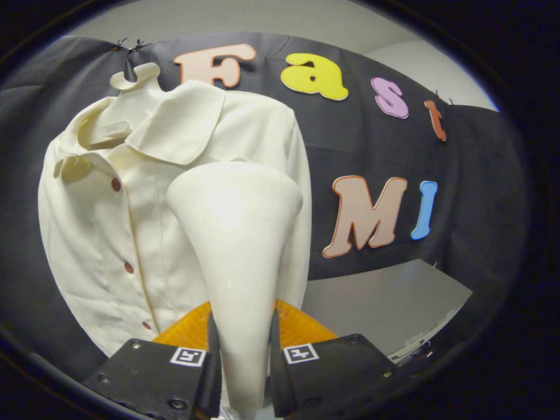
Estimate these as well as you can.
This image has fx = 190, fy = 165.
Checking the spot at (97,190) against the spot at (349,315), the farther from the camera turns out to be the spot at (349,315).
The camera sees the cream steamer near (237,233) at a depth of 105 mm.
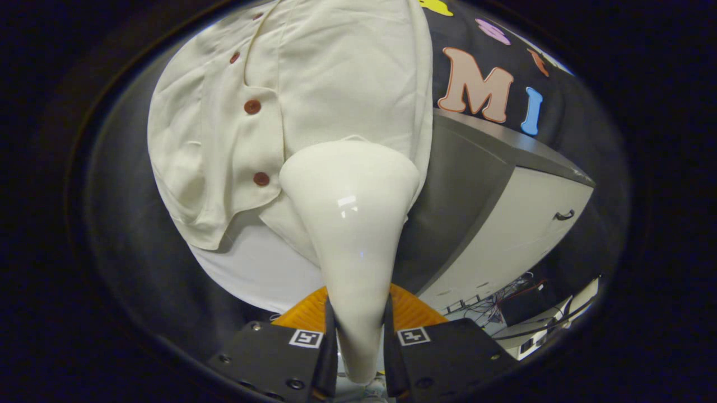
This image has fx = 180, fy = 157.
Checking the glossy white garment steamer near (350,224) against the white board near (252,268), the farther from the camera turns out to be the white board.
The camera sees the cream shirt near (314,84) at a depth of 99 mm.
